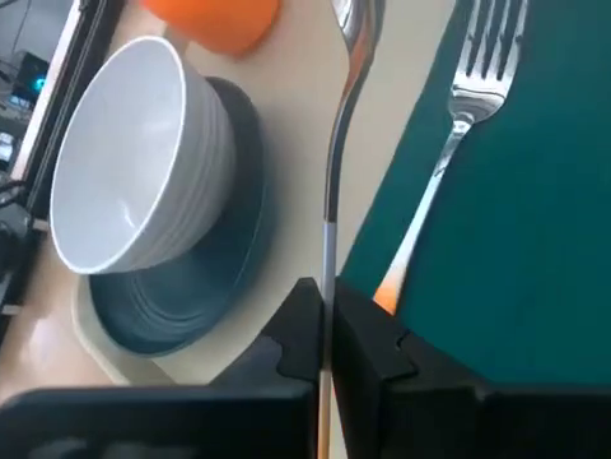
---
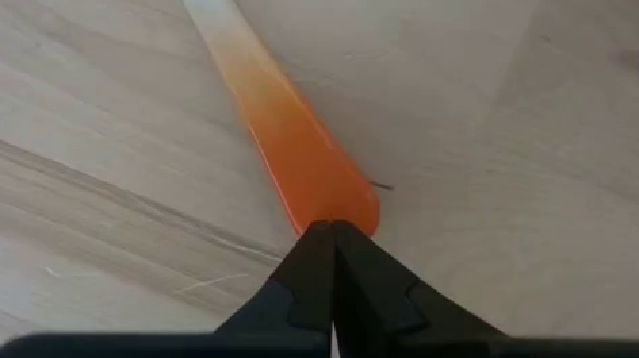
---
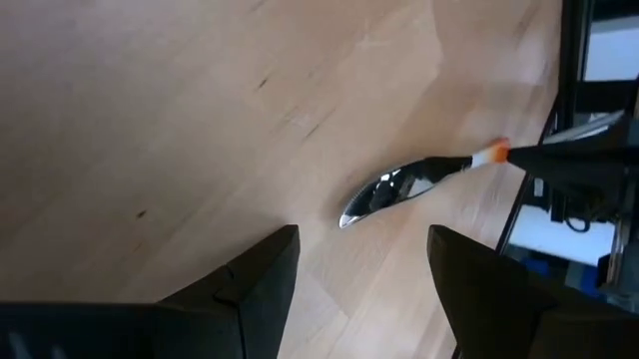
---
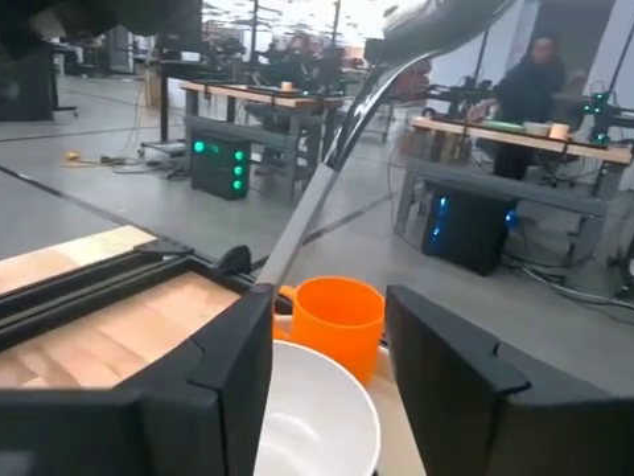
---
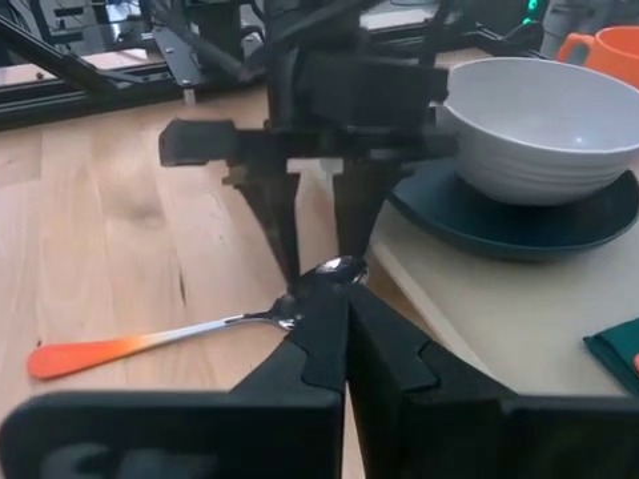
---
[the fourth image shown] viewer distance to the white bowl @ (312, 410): 31.0 centimetres
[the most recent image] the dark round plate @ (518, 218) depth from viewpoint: 32.2 centimetres
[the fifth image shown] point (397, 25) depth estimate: 61.1 centimetres
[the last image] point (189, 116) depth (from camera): 45.3 centimetres
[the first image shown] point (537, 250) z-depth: 16.7 centimetres
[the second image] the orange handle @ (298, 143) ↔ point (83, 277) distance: 6.7 centimetres
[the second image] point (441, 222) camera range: 11.1 centimetres
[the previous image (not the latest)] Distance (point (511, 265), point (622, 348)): 85.8 centimetres
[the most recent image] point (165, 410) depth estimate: 3.3 centimetres
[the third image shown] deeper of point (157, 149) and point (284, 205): point (284, 205)
